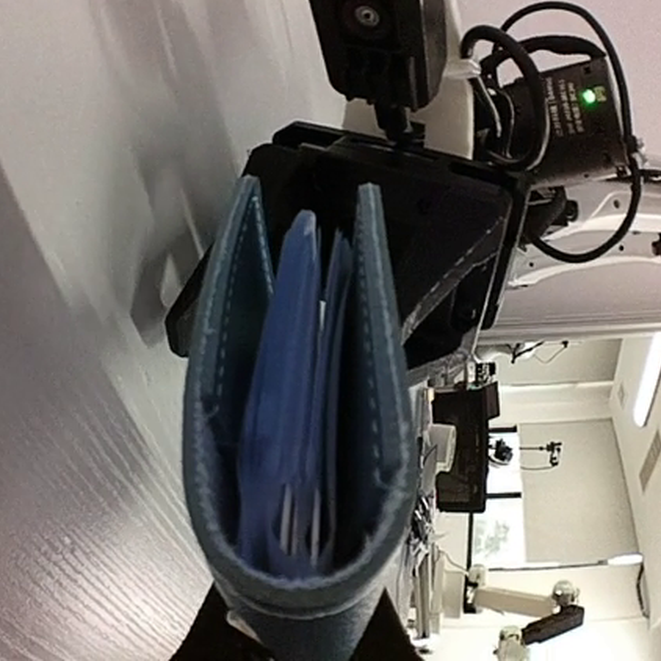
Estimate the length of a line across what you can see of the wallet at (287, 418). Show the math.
Actual size ≈ 2.4 cm
Edge pixels: (184, 418), (414, 418)
Size in pixels = 414 - 184 = 230 px
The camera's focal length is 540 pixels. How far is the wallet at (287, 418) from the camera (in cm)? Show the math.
Depth = focal length * actual size / size in pixels = 540 * 2.4 / 230 = 5.6 cm
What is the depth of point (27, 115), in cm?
11.2
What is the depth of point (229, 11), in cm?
22.9
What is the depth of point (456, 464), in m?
1.840
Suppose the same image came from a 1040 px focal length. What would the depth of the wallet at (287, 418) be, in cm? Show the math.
Depth = focal length * actual size / size in pixels = 1040 * 2.4 / 230 = 10.9 cm
